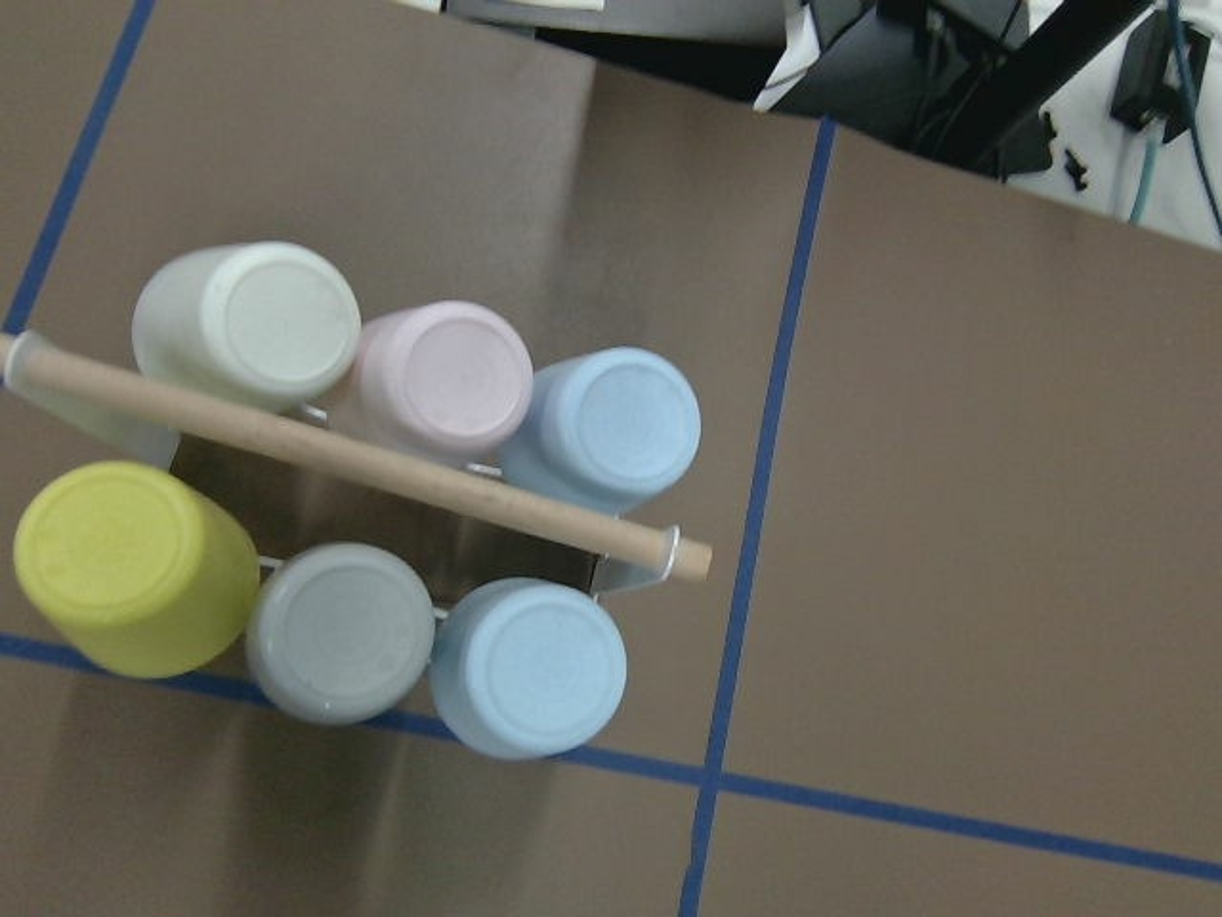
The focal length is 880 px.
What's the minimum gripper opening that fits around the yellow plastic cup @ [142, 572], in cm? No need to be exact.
About 7 cm across.

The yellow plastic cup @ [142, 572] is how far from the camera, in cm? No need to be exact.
The yellow plastic cup @ [142, 572] sits about 29 cm away.

